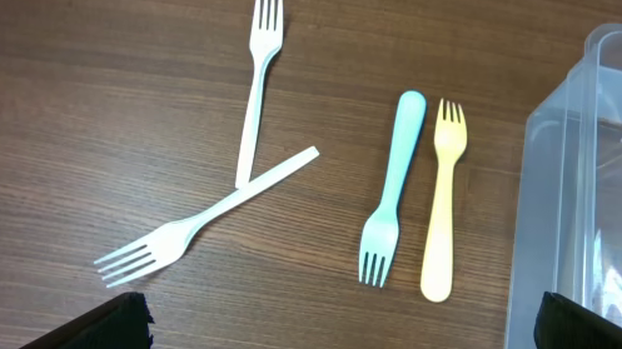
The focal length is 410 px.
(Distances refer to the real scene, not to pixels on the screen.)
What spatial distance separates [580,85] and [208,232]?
264mm

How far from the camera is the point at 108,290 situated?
0.932ft

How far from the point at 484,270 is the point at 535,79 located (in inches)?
6.90

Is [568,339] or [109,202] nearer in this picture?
[568,339]

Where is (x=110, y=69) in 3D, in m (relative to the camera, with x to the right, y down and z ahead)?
(-0.160, -0.085, 0.338)

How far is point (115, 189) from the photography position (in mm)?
307

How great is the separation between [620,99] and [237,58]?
0.303 metres

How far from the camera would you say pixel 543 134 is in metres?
0.287

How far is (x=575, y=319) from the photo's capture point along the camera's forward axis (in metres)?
0.076

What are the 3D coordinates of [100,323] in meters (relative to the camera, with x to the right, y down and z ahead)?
(-0.040, 0.029, 0.081)

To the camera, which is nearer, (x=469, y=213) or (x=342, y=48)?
(x=469, y=213)

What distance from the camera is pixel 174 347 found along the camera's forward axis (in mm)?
273

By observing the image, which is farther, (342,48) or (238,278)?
(342,48)

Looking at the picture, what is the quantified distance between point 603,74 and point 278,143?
241 millimetres

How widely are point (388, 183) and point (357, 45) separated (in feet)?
0.416

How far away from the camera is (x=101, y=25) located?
1.155ft

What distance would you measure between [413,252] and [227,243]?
0.134 meters

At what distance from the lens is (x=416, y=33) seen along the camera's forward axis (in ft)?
1.152

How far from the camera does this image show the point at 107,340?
0.273 ft

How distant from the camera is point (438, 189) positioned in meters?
0.303

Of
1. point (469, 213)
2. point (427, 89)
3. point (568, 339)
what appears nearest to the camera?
point (568, 339)

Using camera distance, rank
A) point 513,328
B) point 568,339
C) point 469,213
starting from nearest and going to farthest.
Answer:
point 568,339
point 513,328
point 469,213

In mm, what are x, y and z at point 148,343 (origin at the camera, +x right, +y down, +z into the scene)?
(-39, 41, 101)
